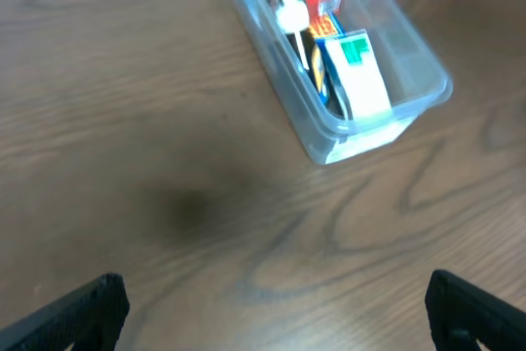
- What distance along the pointing axis separates the jaws from the container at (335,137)?
- 206 millimetres.
- How much left-right adjustment before the fingers are lined up with the container?
- Right: 60 millimetres.
